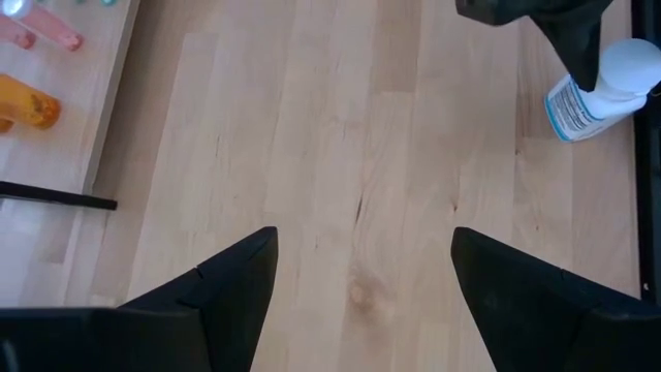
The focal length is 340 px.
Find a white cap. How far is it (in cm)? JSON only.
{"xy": [630, 62], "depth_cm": 22.1}
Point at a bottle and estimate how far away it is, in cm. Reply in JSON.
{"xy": [584, 113], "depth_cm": 25.2}
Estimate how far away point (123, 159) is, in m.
0.391
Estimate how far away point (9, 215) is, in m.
0.407
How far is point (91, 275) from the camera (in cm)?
37.0
